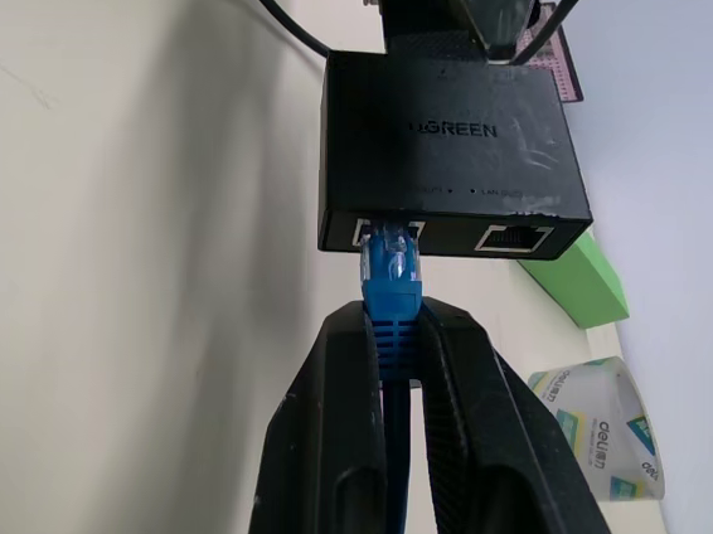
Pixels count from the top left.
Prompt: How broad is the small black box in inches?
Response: 2.2 inches.

